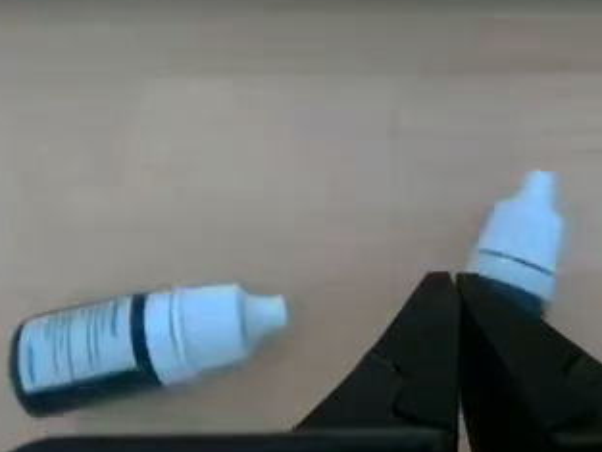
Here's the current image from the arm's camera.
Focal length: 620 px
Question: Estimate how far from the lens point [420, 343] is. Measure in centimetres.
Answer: 7.8

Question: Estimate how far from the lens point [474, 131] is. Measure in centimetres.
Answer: 13.8

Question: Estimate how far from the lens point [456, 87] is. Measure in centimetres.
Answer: 14.0

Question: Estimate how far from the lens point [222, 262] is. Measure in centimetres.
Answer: 13.9

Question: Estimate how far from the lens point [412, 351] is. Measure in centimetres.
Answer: 7.5

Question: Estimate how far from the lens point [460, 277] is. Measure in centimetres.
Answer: 10.3

